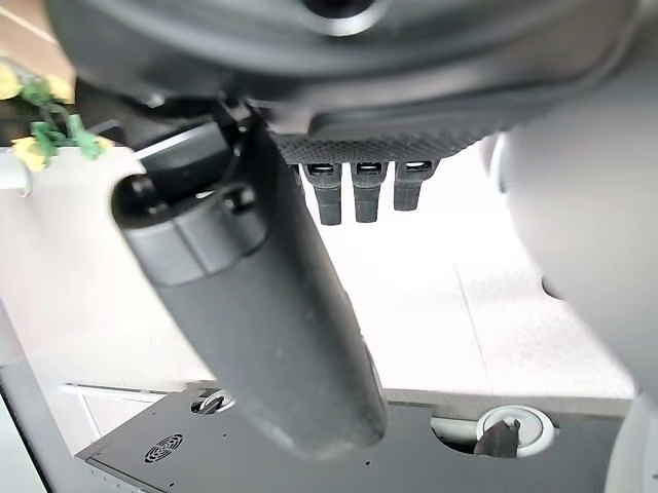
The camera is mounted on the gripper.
Query: What's the z-distance of pixel x=557, y=227 from the camera?
Result: 84 millimeters
Query: Using depth, how far is pixel x=577, y=381 from pixel x=245, y=311?
Result: 682 millimeters
Query: Tell me how far it is between pixel x=557, y=227 and pixel x=209, y=345.
Result: 94 millimeters
